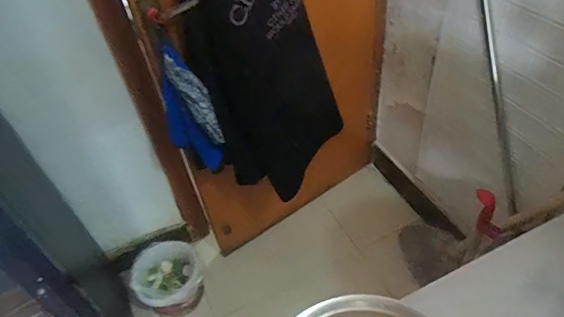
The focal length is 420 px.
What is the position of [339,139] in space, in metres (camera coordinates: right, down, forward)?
(0.236, -0.078, 1.704)

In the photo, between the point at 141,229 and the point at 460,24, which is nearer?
the point at 460,24

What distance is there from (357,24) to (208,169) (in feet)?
2.245

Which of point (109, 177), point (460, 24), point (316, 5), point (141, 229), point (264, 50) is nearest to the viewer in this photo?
point (264, 50)

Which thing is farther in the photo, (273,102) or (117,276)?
(117,276)

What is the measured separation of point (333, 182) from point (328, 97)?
0.656 metres

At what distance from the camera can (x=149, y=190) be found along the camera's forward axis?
1588mm

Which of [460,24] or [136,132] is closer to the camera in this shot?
[460,24]

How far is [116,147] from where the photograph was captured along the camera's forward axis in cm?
138.9

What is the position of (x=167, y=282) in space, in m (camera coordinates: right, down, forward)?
(-0.429, 0.462, 1.553)

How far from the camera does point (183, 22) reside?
0.996 metres

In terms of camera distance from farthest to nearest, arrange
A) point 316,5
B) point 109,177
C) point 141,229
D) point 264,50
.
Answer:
point 141,229 > point 109,177 > point 316,5 > point 264,50

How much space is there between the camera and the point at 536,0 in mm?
912

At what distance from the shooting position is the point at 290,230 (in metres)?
1.727

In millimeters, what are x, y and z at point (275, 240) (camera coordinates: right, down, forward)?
(-25, 335, 1712)

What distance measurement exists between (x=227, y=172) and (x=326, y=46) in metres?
0.542

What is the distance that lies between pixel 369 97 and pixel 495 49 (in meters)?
0.639

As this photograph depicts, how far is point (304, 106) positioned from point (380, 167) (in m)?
0.857

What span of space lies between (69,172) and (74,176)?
0.028m

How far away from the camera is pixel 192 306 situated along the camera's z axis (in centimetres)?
158.5

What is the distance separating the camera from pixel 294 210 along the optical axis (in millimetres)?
1775

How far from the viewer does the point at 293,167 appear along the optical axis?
135.7 cm

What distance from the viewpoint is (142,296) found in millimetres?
1430
